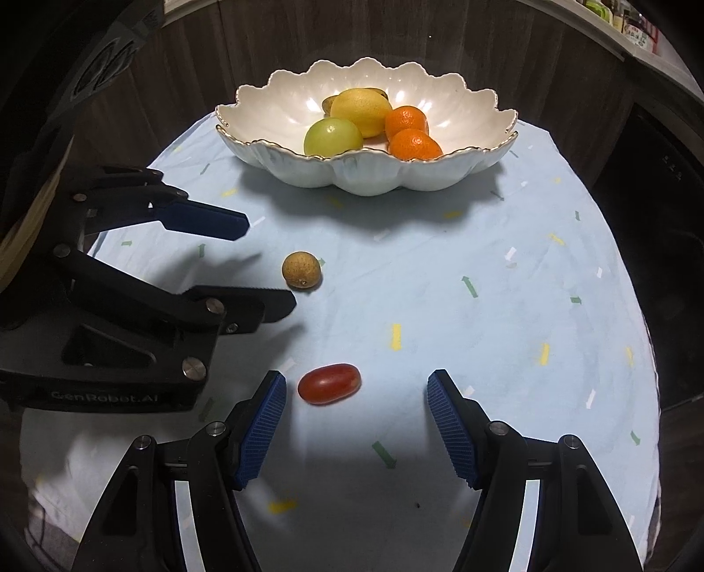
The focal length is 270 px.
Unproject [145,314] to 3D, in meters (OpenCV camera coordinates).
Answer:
(-0.066, 0.004, 0.066)

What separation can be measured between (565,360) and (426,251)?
11.9 cm

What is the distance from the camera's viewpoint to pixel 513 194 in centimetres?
20.7

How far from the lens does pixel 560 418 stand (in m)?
0.12

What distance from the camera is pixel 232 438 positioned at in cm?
7.0

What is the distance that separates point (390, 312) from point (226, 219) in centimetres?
10.9

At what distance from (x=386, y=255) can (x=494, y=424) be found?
125mm

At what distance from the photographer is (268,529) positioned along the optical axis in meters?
0.09

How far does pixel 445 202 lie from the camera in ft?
0.65

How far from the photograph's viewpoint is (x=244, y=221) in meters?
0.15

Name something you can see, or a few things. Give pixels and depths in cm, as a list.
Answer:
- bowl (364, 175): 14.7 cm
- red tomato (329, 383): 12.2 cm
- tablecloth (505, 273): 16.5 cm
- lemon (361, 111): 20.2 cm

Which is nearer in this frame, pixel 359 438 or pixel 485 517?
pixel 485 517

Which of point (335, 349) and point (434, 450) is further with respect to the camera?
point (335, 349)

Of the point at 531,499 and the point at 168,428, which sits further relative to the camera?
the point at 168,428

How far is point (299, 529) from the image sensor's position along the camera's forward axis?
0.10m

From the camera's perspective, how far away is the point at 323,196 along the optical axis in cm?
20.3

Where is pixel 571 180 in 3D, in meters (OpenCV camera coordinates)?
(0.254, -0.145, 0.219)

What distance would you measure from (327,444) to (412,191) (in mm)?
191
